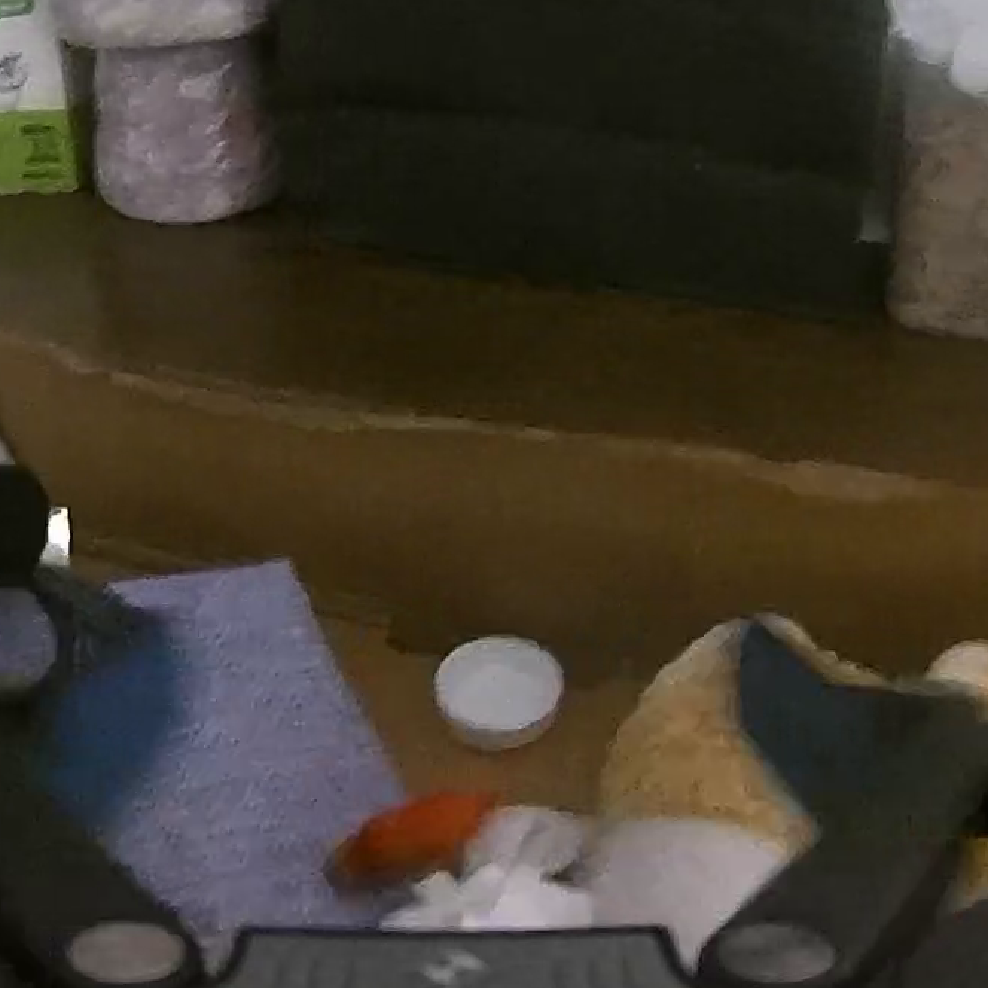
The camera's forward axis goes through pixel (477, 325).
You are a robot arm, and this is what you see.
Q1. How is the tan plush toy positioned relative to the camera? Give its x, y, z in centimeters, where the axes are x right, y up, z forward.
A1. [4.0, -7.2, 18.8]

